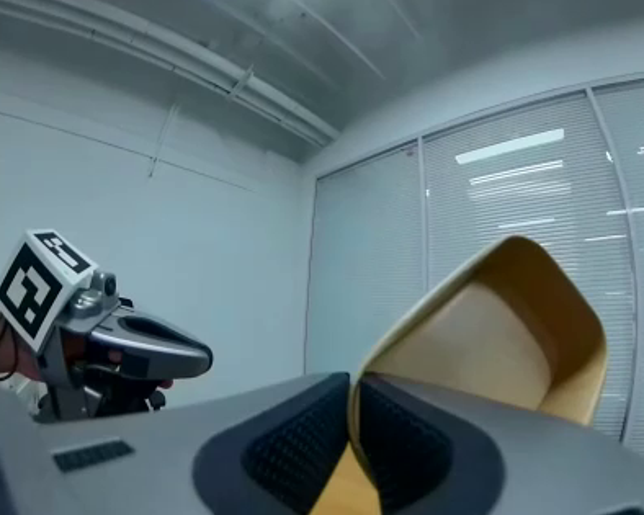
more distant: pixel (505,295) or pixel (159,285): pixel (159,285)
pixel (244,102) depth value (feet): 5.3
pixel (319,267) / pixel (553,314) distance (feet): 6.1
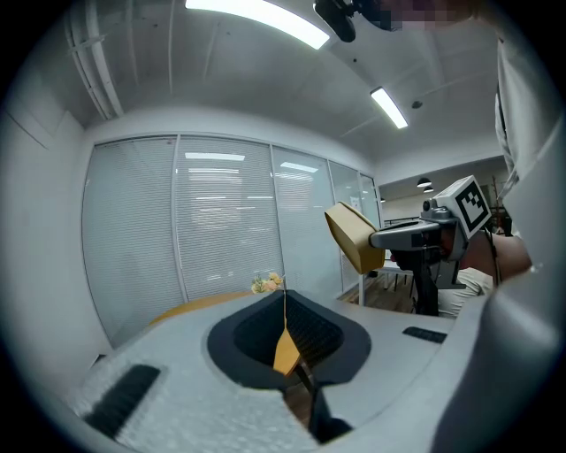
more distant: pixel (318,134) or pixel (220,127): pixel (318,134)
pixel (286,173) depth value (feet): 5.3
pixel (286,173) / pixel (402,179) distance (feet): 10.5
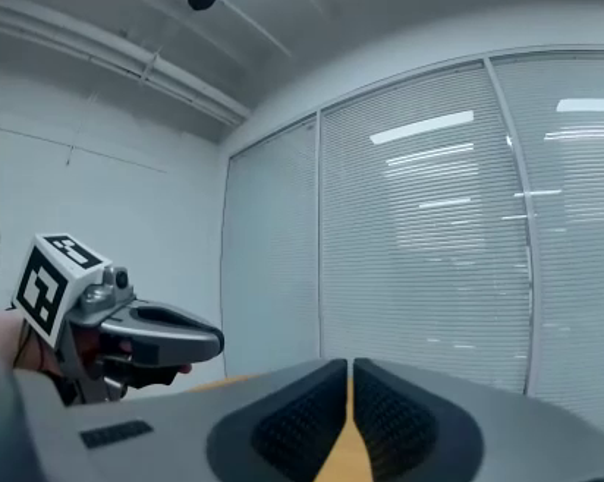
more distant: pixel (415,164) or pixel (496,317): pixel (415,164)
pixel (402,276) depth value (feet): 3.1
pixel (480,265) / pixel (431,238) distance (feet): 0.8
